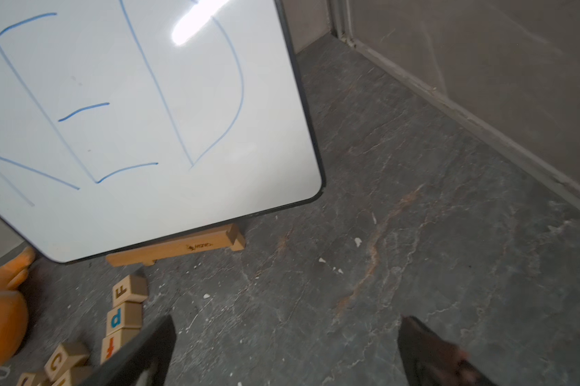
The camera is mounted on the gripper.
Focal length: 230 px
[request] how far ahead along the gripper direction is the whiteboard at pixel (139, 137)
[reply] Close to 6.8 inches.
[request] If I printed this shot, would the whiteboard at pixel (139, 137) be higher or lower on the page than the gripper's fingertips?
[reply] The whiteboard at pixel (139, 137) is higher in the shot.
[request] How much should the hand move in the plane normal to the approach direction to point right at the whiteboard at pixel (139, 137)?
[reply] It's 6.1 inches left and 1.2 inches up.
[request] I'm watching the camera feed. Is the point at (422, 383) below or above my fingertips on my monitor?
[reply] The point at (422, 383) appears below the fingertips in the photo.
